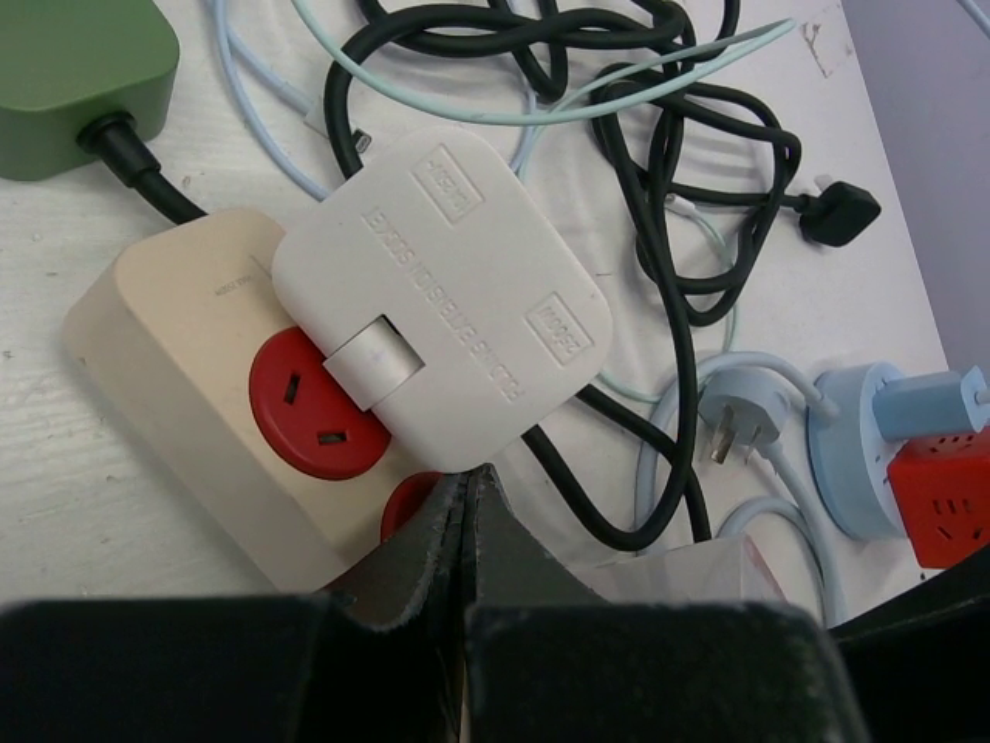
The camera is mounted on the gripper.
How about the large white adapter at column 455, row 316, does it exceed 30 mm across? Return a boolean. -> True
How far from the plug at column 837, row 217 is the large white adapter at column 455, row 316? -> 323 mm
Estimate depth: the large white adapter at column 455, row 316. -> 127 mm
